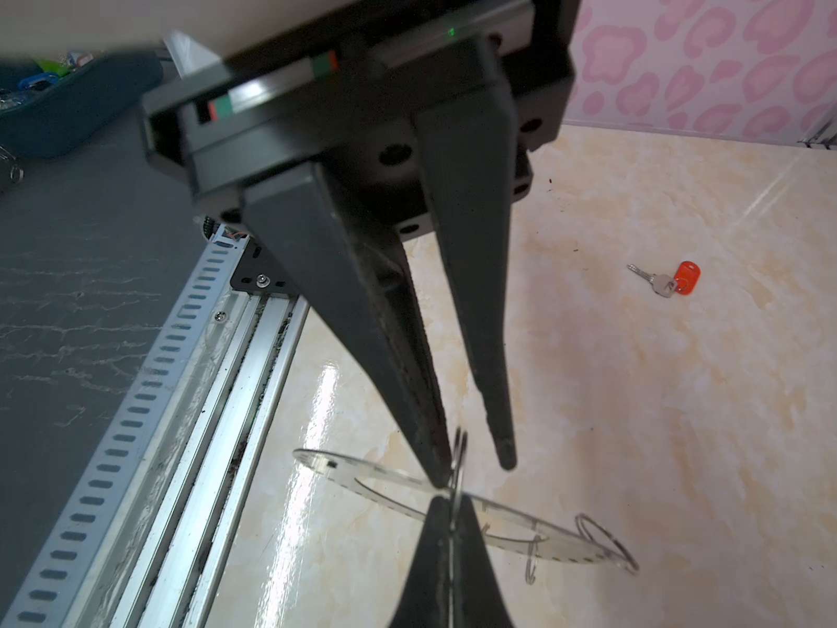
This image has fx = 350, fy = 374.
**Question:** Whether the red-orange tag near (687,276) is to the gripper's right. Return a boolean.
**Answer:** true

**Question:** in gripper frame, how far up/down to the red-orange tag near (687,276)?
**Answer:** Go 0.05 meters down.

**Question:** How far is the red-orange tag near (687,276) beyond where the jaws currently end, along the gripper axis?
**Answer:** About 0.30 meters along the axis.

